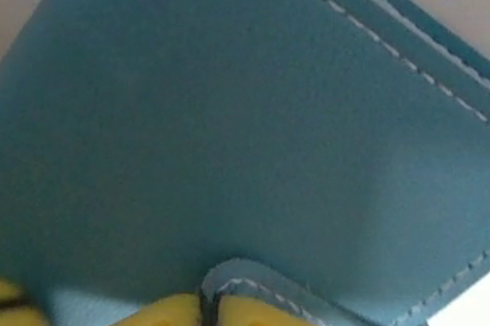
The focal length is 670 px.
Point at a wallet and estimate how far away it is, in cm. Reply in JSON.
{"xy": [217, 100], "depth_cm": 8.6}
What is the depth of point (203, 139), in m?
0.088
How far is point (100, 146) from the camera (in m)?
0.089
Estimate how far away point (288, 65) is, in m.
0.083
